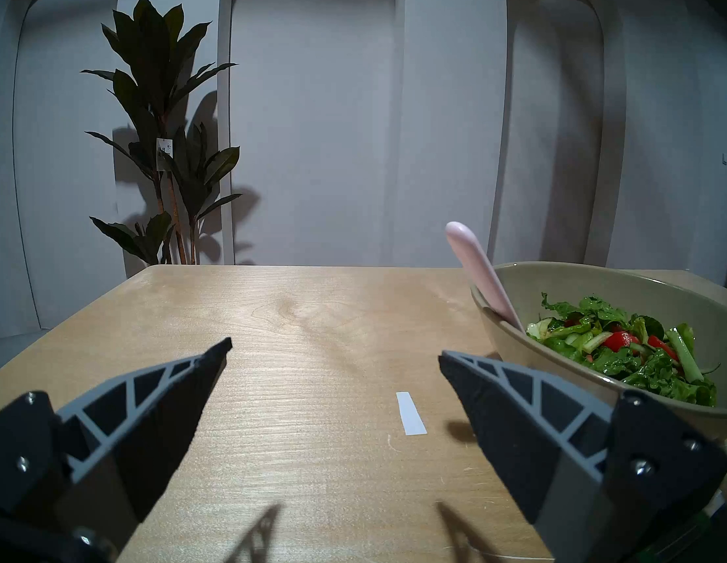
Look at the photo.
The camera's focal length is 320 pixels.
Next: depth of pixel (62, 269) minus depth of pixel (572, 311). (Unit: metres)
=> 1.35 metres more distance.
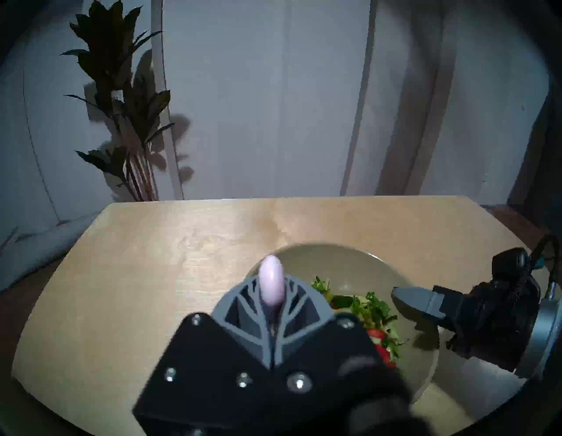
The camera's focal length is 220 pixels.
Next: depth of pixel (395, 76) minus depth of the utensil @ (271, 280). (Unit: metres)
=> 1.51 metres more distance.
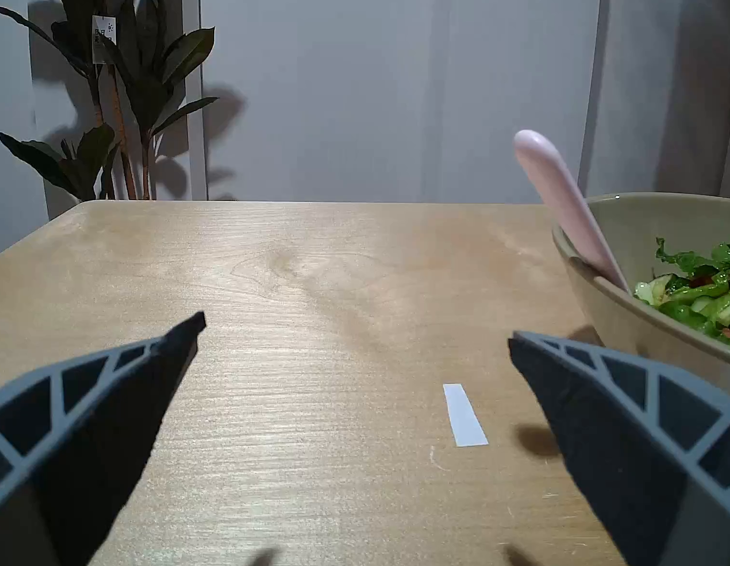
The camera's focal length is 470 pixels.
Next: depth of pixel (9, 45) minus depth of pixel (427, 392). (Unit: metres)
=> 1.18 metres more distance.
